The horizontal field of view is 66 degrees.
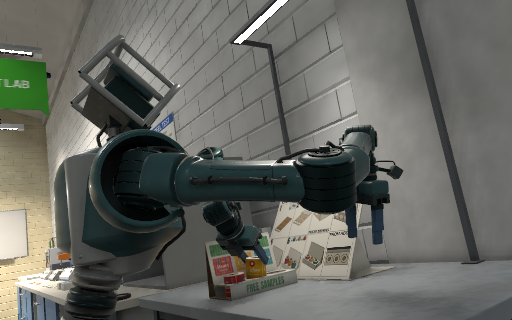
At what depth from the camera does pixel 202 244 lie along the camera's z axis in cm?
157.3

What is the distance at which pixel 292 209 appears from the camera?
4.490 ft

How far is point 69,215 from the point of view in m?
0.752

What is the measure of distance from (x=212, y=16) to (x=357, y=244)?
1521 millimetres

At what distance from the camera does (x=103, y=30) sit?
404.2cm

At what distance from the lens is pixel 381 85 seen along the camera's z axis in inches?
48.91

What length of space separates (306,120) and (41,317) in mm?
2442

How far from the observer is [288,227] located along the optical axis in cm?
133.6

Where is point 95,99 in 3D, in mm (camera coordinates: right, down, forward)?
(-348, -131, 850)

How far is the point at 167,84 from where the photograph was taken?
941 millimetres

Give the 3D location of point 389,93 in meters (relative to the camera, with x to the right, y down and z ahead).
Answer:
(0.415, -0.207, 1.219)

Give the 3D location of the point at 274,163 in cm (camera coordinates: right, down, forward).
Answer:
(2.8, 0.5, 59.2)

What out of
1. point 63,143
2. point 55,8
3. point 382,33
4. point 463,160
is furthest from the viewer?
point 63,143

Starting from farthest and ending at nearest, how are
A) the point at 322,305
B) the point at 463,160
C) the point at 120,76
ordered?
the point at 463,160 → the point at 120,76 → the point at 322,305

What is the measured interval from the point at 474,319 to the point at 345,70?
0.983 m

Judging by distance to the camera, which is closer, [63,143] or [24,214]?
[63,143]

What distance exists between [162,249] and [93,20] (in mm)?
4263

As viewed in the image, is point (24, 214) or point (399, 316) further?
point (24, 214)

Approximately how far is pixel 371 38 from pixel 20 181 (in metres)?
8.008

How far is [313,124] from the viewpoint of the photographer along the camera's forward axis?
4.945ft

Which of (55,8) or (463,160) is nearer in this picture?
(463,160)

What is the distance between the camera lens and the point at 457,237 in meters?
1.055

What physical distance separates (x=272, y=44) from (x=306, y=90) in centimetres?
31.2
